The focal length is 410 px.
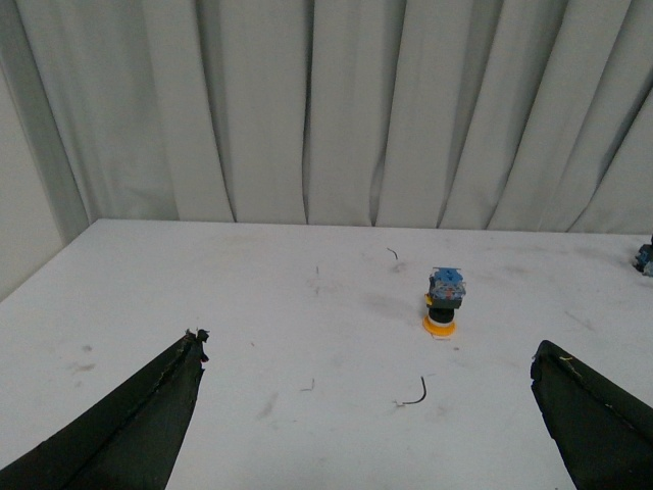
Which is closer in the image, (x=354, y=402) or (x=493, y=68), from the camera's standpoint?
(x=354, y=402)

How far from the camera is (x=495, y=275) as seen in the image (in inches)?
23.22

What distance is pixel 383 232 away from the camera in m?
0.69

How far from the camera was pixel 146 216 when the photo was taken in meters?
0.70

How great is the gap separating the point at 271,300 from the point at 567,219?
518mm

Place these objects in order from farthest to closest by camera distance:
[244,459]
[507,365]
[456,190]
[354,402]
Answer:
[456,190] > [507,365] > [354,402] > [244,459]

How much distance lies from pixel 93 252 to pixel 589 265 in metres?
0.76

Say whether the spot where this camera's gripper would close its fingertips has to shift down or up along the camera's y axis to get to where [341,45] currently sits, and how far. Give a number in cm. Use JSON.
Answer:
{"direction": "up", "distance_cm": 28.2}

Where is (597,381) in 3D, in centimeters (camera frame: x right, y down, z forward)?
(5.5, 2.7, 8.2)

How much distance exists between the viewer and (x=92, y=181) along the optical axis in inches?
25.92

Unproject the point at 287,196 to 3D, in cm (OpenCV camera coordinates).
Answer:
(-6.6, -8.8, 66.6)

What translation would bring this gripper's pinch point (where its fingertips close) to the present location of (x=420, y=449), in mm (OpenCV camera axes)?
(73, 154, 254)

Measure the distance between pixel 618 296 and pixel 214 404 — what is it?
1.775ft

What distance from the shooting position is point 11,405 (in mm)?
382

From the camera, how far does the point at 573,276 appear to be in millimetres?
592

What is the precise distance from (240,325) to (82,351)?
172 millimetres

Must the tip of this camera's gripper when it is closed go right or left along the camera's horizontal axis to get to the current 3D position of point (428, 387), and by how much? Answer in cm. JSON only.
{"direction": "right", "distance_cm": 9.4}

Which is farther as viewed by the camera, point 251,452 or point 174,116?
point 174,116

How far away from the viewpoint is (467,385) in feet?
1.37

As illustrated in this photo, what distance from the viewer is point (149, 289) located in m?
0.54

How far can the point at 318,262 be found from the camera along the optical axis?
606 millimetres

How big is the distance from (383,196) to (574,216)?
1.077 ft

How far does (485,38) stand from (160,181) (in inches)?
20.39

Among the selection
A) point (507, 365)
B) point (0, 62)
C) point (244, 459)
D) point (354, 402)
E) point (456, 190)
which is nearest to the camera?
point (244, 459)

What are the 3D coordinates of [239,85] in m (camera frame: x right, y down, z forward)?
(-0.120, -0.224, 0.550)

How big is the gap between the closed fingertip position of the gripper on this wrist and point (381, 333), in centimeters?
39.1
